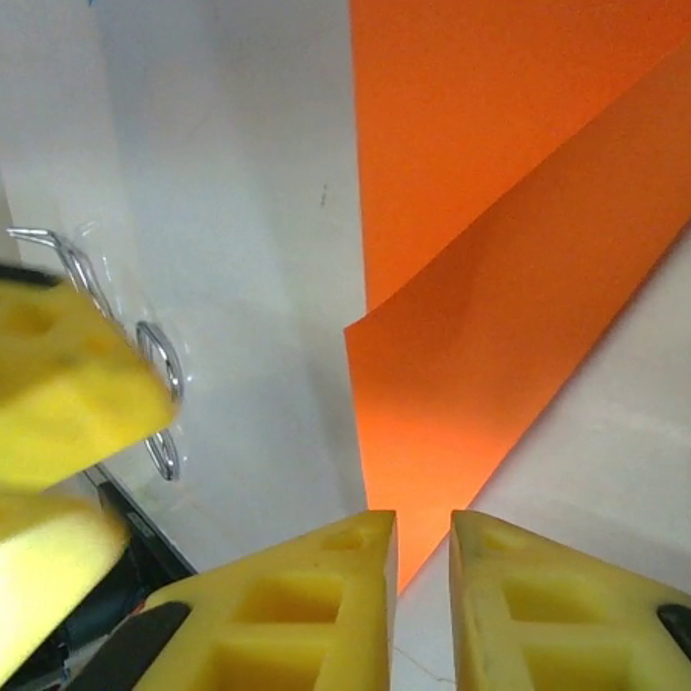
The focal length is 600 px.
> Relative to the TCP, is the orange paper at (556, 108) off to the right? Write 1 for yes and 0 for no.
1
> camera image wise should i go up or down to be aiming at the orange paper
up
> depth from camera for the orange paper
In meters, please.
0.114
